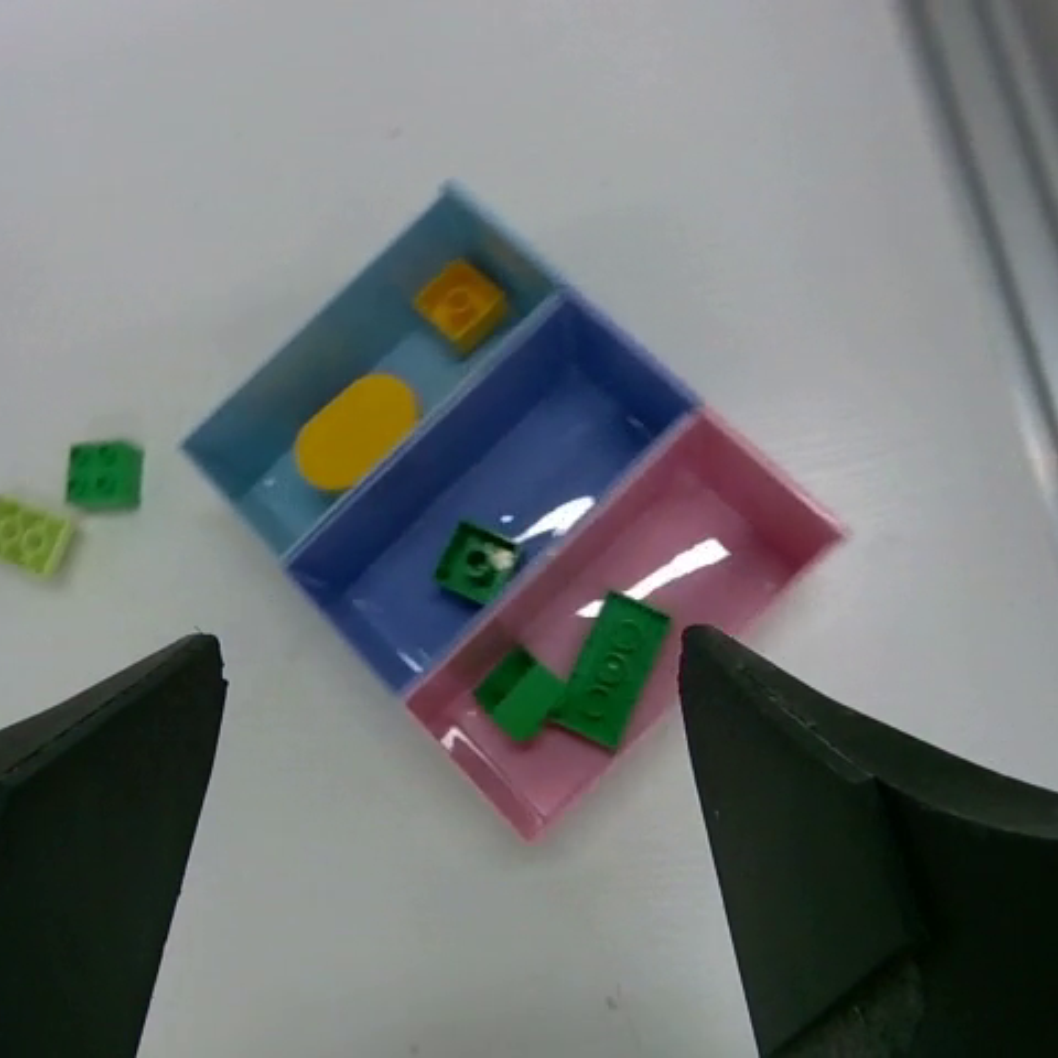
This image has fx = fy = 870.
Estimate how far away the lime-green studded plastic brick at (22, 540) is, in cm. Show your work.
Physical size ≈ 3.0 cm
Opposite edges: (13, 563), (36, 508)
Size in pixels = sqrt((36 - 13)^2 + (563 - 508)^2) = 60 px
Depth = focal length * physical size / size in pixels = 870 * 3.0 / 60 = 43.5 cm
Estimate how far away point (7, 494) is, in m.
0.464
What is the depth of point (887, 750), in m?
0.089
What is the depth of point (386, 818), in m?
0.397
